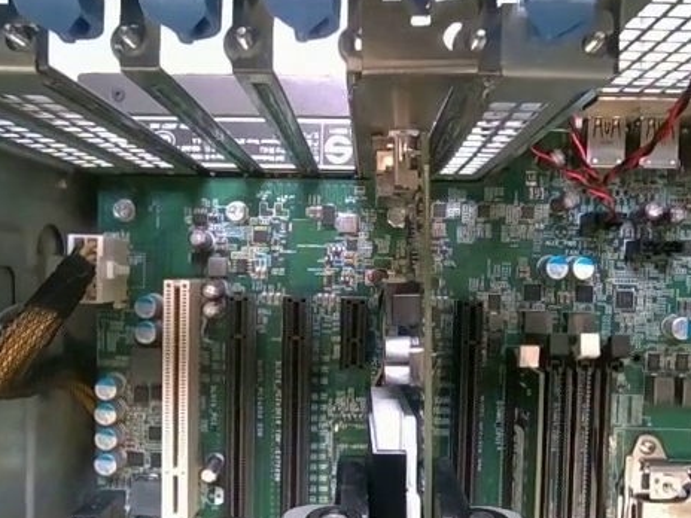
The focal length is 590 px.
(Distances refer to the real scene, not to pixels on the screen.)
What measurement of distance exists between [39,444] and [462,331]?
146 millimetres

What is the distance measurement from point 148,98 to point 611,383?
17.3cm

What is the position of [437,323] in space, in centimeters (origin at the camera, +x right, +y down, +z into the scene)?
(3.2, 2.3, 20.5)

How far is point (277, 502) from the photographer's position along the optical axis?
0.207 meters

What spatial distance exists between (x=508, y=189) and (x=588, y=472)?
0.106m

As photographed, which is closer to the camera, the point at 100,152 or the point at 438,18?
the point at 438,18

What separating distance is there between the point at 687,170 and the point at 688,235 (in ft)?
0.086

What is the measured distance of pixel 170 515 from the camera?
0.196 meters

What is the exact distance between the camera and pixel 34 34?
0.347 ft

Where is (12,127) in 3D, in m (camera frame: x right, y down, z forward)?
(-0.081, -0.032, 0.146)

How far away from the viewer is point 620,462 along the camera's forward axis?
0.208 m

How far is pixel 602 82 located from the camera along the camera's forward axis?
106 mm

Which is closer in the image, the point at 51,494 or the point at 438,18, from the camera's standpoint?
the point at 438,18

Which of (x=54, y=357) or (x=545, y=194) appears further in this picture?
(x=545, y=194)

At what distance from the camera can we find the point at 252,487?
0.679 ft

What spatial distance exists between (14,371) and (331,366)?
0.333 feet

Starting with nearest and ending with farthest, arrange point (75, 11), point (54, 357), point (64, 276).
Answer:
point (75, 11)
point (64, 276)
point (54, 357)

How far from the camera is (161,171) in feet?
0.688

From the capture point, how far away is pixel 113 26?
0.346 ft

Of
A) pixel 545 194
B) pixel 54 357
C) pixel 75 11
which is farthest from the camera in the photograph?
pixel 545 194

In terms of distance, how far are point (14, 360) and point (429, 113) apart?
0.117 metres

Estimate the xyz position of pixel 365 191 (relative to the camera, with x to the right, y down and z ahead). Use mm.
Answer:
(7, -24, 212)

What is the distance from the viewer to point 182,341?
0.651 feet
